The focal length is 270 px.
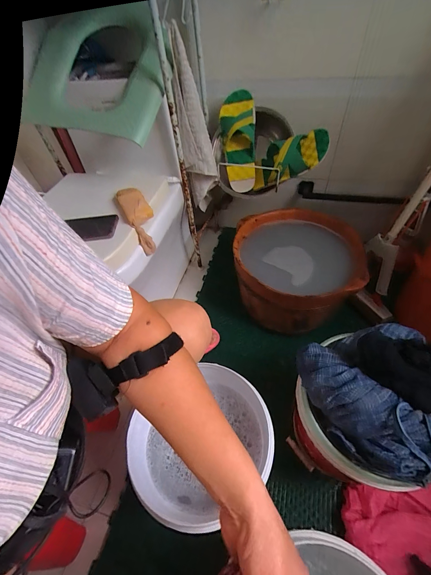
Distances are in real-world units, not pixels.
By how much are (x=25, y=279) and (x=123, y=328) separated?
11.1 centimetres

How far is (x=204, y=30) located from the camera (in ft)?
2.373

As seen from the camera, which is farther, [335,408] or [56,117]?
[56,117]

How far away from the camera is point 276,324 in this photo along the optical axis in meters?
0.840

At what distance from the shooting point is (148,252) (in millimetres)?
657

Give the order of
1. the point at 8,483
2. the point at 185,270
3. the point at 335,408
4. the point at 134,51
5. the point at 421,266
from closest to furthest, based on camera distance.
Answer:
1. the point at 8,483
2. the point at 335,408
3. the point at 134,51
4. the point at 421,266
5. the point at 185,270

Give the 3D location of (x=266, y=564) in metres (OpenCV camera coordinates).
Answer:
(0.043, 0.229, 0.222)

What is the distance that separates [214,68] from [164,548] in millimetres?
1265

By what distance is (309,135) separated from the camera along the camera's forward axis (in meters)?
0.665

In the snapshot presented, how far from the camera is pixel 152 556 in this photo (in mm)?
581

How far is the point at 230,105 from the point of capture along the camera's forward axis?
29.50 inches

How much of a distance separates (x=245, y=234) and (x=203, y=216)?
19.5cm

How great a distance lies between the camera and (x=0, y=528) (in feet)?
0.673

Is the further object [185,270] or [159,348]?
[185,270]

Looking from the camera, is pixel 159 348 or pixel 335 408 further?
pixel 335 408

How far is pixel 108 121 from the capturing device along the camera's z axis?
23.91 inches

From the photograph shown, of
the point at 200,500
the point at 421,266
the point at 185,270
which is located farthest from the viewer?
the point at 185,270

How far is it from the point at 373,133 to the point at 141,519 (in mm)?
1318

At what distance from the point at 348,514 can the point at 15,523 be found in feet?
2.026

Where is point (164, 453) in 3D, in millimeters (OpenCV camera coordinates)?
(-103, 338, 547)

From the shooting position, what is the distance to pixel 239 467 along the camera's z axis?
26.2 cm

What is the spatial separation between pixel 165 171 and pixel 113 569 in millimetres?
967

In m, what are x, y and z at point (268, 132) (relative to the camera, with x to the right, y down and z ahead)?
(0.159, -0.467, 0.810)
